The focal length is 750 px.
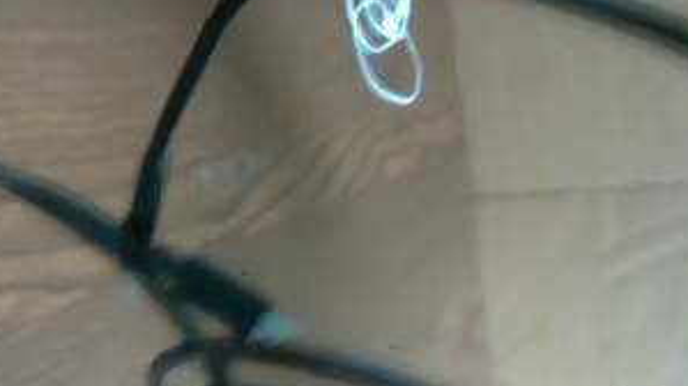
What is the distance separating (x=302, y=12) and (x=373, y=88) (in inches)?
5.36

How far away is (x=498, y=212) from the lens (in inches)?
36.46

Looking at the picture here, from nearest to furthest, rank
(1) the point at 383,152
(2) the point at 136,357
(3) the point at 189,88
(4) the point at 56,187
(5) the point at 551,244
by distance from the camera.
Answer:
(4) the point at 56,187 → (2) the point at 136,357 → (3) the point at 189,88 → (1) the point at 383,152 → (5) the point at 551,244

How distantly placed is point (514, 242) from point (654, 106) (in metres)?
0.216

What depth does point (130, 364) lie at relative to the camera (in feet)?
1.230

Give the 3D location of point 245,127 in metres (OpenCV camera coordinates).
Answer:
(-0.066, -0.043, 0.487)

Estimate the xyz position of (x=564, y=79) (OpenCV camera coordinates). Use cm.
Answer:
(24.1, -12.7, 86.4)

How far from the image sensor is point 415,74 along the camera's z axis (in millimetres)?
780

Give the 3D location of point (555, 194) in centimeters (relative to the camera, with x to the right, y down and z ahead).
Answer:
(23.8, 0.1, 89.4)

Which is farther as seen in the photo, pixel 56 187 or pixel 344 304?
pixel 344 304

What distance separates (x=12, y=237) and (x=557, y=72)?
689mm

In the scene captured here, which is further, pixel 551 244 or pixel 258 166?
pixel 551 244

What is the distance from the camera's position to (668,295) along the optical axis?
864 millimetres

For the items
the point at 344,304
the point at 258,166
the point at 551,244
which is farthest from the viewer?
the point at 551,244

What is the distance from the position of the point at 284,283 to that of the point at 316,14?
21.7cm

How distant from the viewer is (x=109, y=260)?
36.6cm

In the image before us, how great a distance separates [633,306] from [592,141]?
19.1 centimetres

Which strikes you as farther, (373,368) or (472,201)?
(472,201)

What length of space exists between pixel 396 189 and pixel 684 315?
0.370 metres

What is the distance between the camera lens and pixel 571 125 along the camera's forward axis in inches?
34.27

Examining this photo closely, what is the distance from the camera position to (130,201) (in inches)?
15.04

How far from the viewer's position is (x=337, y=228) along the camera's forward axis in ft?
1.963

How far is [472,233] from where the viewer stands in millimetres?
928
